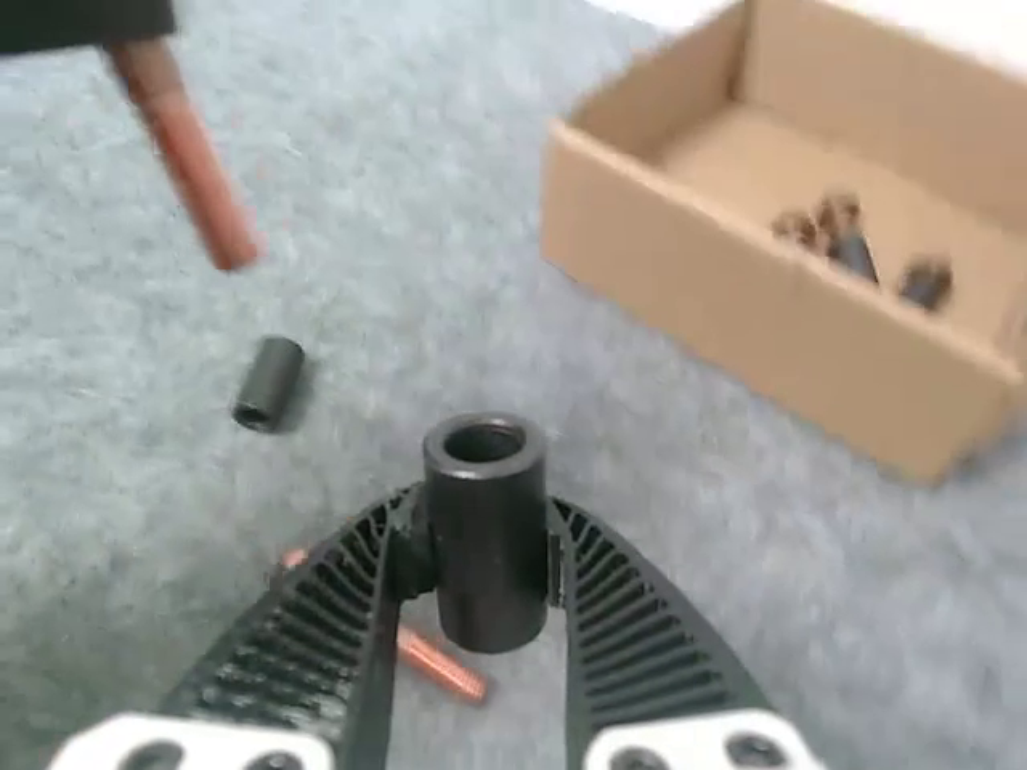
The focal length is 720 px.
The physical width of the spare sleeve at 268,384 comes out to 1.8 centimeters.
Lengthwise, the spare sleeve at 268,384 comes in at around 3.7 centimeters.
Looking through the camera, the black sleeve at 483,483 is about 11.1 centimeters away.
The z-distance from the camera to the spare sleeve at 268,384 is 26.6 centimeters.
